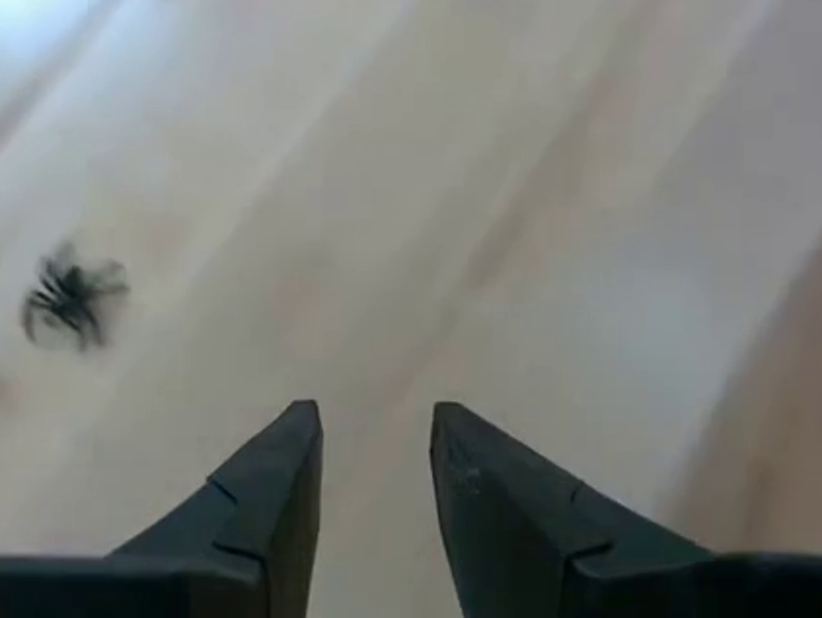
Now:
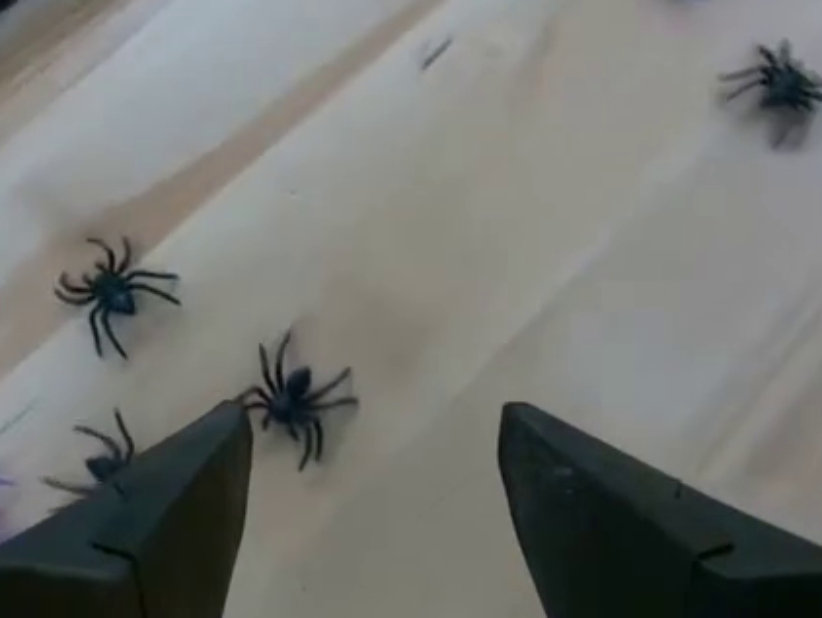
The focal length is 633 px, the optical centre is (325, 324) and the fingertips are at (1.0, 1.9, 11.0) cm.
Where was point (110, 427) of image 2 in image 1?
out of view
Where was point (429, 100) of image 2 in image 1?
[171, 24]
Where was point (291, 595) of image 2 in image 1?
[83, 455]
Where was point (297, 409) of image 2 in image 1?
[75, 304]
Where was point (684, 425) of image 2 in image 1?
[402, 255]
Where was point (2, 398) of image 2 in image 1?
out of view
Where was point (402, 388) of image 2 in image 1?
[160, 270]
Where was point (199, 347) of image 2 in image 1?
[0, 272]
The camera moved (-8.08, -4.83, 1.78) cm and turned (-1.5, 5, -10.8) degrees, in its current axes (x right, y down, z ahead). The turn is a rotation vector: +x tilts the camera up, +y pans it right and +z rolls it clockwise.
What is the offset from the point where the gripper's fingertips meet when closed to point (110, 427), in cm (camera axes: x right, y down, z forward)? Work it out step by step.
Match in image 1: out of view, so can't triangulate
Depth by eye: about 16.5 cm
Right of the camera = (x - centre x) * depth / focal length = (110 - 325) * 16.5 / 633 = -5.6 cm
Down from the camera = (y - centre y) * depth / focal length = (427 - 324) * 16.5 / 633 = 2.7 cm
Offset = (right, down, depth) - fingertips = (-5.6, 2.7, 16.5) - (1.0, 1.9, 11.0) = (-6.6, 0.8, 5.5) cm
Would closing now pinch that exact spot? no
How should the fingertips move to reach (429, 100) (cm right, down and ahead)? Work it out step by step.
Match in image 1: (171, 24)
Lens distortion: small
Without the rotation = (171, 24) rotated by (1.5, -5, 10.8) degrees = (172, -33)
Shift in x = 172 - 429 = -257 px
Pixels from centre = 172 - 325 = -153 px
Depth = (focal length * move right - pixels from centre * move ahead) / shift = (633 * (-8.08) - (-153) * 1.78) / (-257) = (-5114.64 - (-272.34)) / (-257) = -4842.3 / (-257) = 18.8 cm
Right of the camera = (x - centre x) * depth / focal length = (429 - 325) * 18.8 / 633 = 3.1 cm
Down from the camera = (y - centre y) * depth / focal length = (100 - 324) * 18.8 / 633 = -6.7 cm
Offset = (right, down, depth) - fingertips = (3.1, -6.7, 18.8) - (1.0, 1.9, 11.0) = (2.1, -8.6, 7.8) cm
Would closing now pinch that exact spot? no
